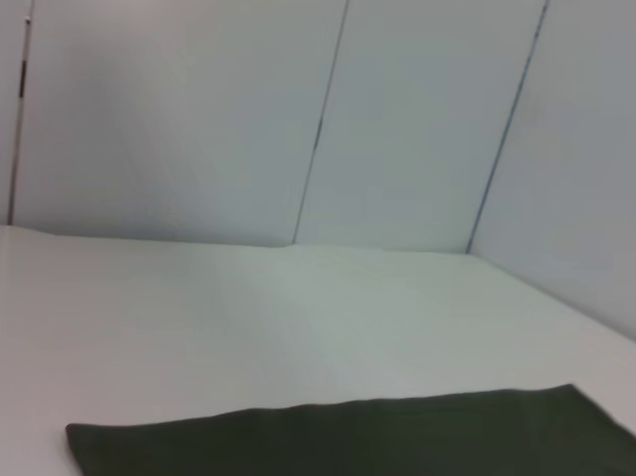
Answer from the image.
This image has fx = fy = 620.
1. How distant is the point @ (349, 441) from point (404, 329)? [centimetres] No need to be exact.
The distance is about 27cm.
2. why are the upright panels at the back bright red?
they're not red, they're pale grey-white
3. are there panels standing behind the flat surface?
yes, there are
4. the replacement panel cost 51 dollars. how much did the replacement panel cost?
the replacement panel cost 51 dollars.
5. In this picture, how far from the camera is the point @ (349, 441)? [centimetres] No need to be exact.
Close to 50cm.
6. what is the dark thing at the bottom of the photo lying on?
a white surface
